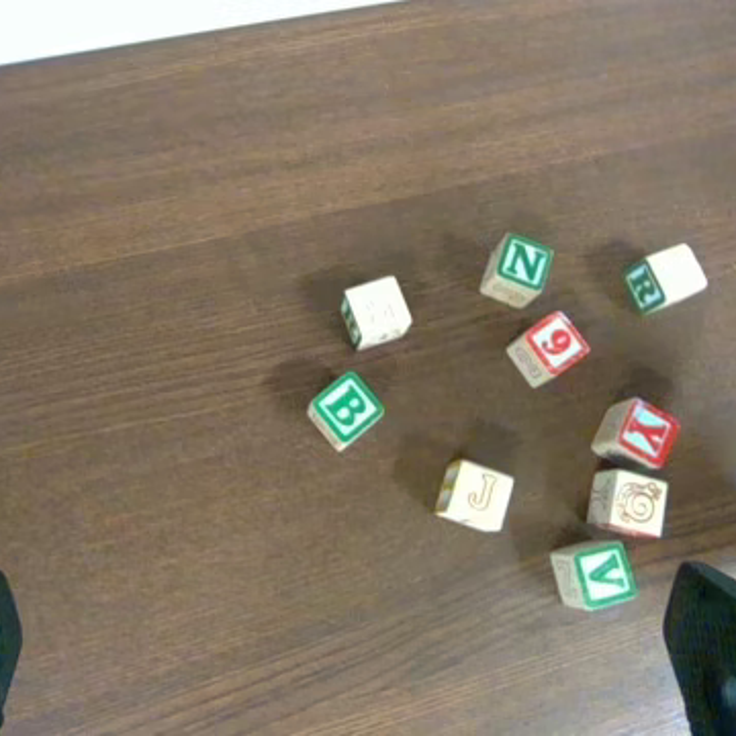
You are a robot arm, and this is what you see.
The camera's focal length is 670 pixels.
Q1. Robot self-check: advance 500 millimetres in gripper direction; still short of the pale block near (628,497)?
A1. No.

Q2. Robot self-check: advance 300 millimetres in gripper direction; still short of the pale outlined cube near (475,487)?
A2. No.

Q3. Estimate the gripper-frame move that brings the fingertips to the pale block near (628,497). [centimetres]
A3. 15.5 centimetres right, then 15.3 centimetres down, then 22.7 centimetres forward.

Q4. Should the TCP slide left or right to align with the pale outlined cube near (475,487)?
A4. Right.

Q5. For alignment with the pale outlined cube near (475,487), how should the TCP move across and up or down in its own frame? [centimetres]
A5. 6.8 centimetres right, then 14.3 centimetres down.

